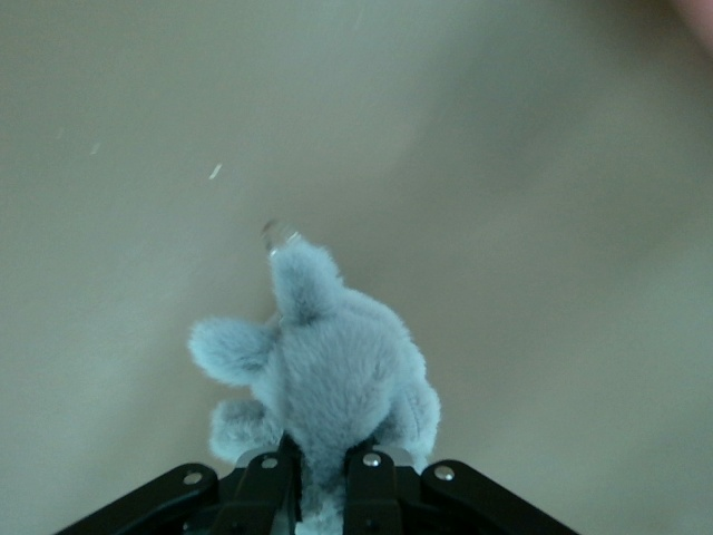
the plush toy @ x=330, y=373 distance from point x=68, y=147: 28.6 centimetres.
depth order the plush toy @ x=330, y=373 vs point x=117, y=67 - farther: Point x=117, y=67.
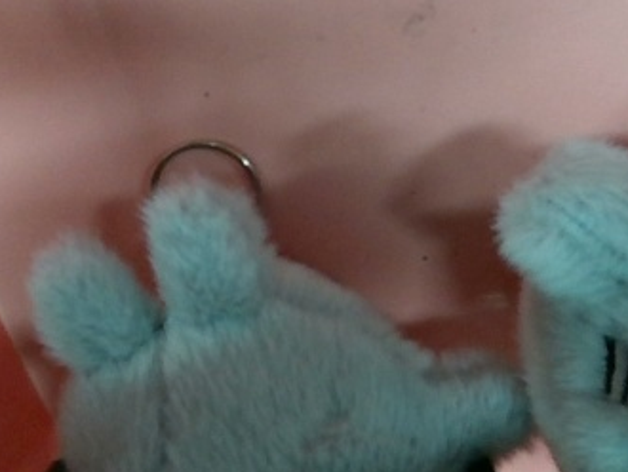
point x=137, y=432 distance from point x=58, y=143: 6.9 centimetres.
depth order point x=58, y=143 vs the grey plush toy @ x=263, y=438 - farther: Point x=58, y=143.
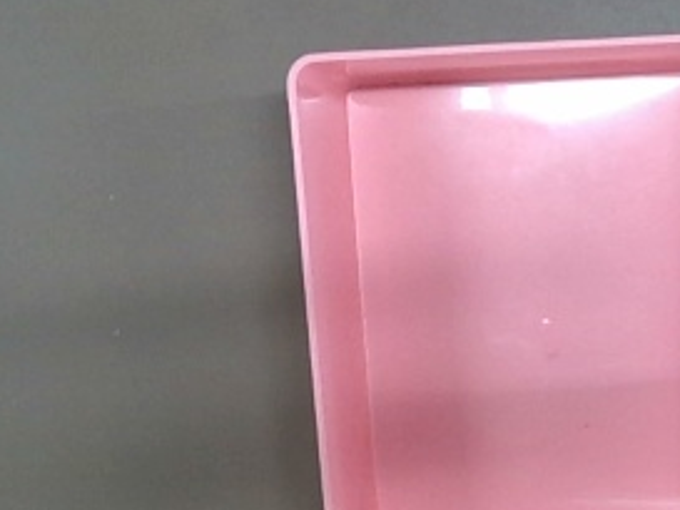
the pink-red rectangular plastic bin @ x=546, y=339 distance from point x=28, y=366: 32.0 centimetres.
